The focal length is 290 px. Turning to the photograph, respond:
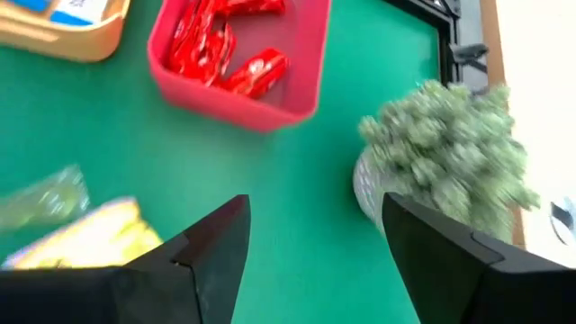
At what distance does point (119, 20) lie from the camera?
198mm

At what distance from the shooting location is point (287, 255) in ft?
0.87

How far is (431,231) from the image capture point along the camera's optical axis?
76 millimetres

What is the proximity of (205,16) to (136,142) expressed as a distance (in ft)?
0.40

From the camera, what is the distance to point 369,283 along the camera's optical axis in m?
0.29

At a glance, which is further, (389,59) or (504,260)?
(389,59)

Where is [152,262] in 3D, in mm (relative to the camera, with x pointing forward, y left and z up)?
(60, 28, -21)

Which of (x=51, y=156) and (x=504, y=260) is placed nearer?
(x=504, y=260)

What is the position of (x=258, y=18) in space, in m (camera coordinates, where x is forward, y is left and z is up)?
(0.304, 0.030, 0.148)

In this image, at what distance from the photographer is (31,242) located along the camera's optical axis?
192 mm

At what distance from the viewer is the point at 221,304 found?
0.07 meters

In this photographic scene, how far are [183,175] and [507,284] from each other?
0.23m

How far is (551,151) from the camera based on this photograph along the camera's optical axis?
44.4cm

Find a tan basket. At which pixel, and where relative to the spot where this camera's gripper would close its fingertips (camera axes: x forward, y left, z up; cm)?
(63, 27), offset (6.6, 14.6, 9.9)

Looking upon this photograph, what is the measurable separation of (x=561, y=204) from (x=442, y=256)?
0.50m

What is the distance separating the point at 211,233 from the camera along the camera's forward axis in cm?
7.4

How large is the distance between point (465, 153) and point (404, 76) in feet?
0.72

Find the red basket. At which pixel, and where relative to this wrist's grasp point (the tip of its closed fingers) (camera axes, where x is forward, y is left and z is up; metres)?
[238,54], offset (0.177, 0.058, 0.122)

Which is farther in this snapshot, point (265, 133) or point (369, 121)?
point (265, 133)
